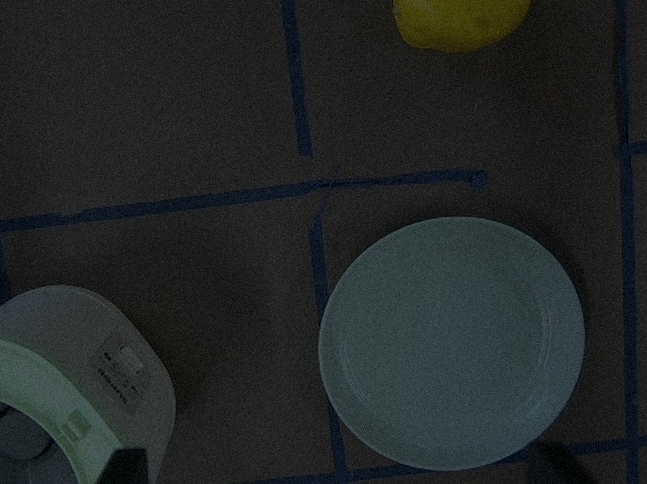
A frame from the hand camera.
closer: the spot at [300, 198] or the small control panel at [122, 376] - the small control panel at [122, 376]
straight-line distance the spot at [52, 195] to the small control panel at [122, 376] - 16 centimeters
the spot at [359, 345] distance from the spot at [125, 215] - 21 centimeters
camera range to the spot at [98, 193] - 46 centimeters
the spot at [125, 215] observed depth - 47 centimeters
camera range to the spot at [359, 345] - 48 centimeters
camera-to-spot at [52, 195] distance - 46 centimeters
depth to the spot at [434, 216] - 48 centimeters
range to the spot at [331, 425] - 51 centimeters
